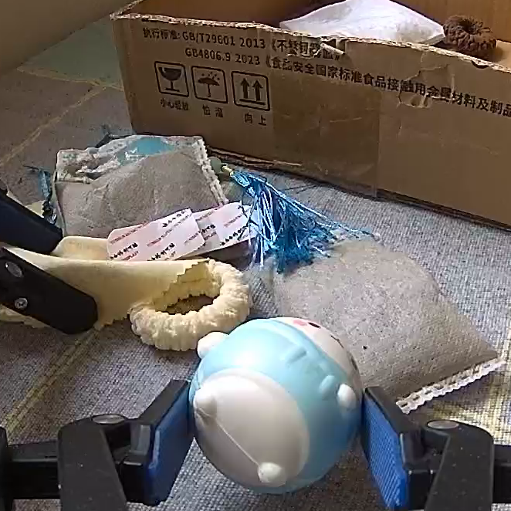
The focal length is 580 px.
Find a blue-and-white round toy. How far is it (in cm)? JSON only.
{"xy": [273, 387], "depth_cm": 12.4}
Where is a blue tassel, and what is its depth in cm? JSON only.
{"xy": [290, 233], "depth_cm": 23.6}
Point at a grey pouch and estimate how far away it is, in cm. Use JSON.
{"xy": [411, 341], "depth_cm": 19.3}
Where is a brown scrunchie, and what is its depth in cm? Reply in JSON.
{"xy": [466, 35], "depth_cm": 36.7}
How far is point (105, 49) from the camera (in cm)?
43.8
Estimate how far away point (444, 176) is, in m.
0.250
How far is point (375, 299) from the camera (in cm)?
20.6
